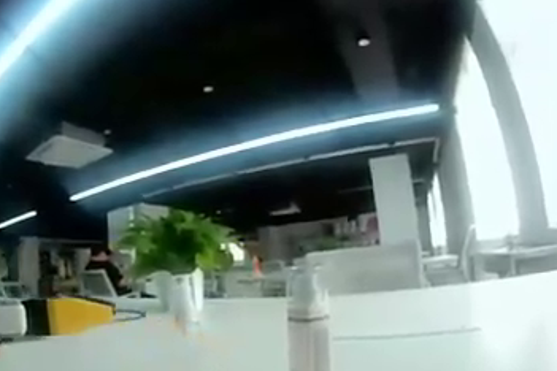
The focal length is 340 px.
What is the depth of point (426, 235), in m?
4.70
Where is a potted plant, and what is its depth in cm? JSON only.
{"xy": [176, 246], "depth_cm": 93.5}
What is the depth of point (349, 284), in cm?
118.9
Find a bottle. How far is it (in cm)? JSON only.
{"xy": [307, 294], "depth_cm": 25.5}
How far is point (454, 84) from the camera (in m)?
2.80
